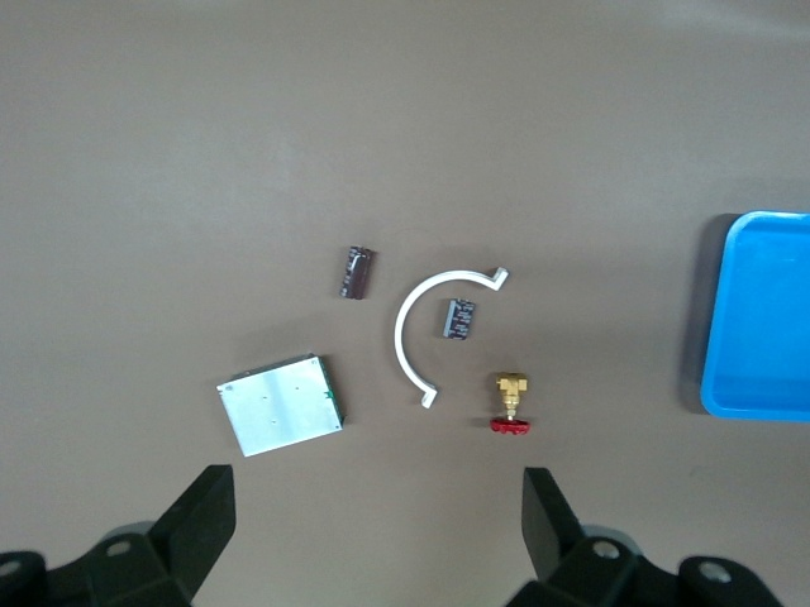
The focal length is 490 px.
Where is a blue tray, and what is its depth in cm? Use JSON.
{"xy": [757, 357], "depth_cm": 64.4}
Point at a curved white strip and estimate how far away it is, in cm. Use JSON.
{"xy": [494, 283], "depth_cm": 59.7}
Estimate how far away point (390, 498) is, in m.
0.667
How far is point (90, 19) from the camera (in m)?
0.560
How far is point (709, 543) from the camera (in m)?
0.691
